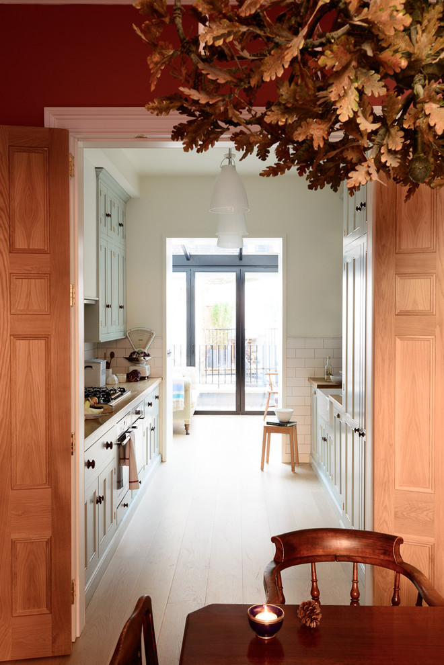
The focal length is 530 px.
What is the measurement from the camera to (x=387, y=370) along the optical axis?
2.45 meters

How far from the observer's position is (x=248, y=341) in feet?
29.7

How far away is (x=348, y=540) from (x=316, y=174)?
4.18 feet

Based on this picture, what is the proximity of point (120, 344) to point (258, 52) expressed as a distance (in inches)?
215

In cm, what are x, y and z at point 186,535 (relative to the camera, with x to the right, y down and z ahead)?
(-27, 154, 403)

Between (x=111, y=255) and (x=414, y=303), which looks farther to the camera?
(x=111, y=255)

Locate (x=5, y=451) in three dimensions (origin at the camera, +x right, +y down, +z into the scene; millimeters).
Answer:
(-994, 549, 2436)

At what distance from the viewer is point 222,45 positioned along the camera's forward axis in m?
0.75

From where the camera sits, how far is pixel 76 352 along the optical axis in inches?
101

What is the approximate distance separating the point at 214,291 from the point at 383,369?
6.80 meters

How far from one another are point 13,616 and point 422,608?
1.90 m

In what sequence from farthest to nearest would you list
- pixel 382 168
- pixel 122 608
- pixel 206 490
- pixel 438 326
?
pixel 206 490 > pixel 122 608 > pixel 438 326 > pixel 382 168

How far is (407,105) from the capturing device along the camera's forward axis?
82cm

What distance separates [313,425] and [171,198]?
303 centimetres

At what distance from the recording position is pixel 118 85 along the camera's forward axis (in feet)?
8.00

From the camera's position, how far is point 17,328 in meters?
2.44

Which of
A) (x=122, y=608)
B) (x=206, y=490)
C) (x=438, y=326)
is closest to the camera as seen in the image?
(x=438, y=326)

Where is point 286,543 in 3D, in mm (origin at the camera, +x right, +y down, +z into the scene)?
(213, 690, 1735)

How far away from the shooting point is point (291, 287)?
6129 mm

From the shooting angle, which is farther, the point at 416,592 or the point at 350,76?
the point at 416,592

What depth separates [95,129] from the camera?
97.2 inches

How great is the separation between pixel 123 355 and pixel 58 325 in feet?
12.1

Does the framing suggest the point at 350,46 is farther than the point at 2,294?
No
